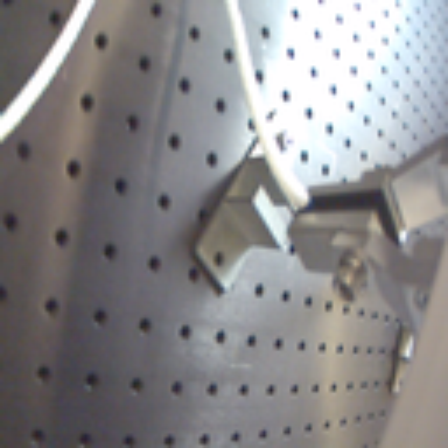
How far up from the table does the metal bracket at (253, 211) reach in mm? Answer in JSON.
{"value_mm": 29}
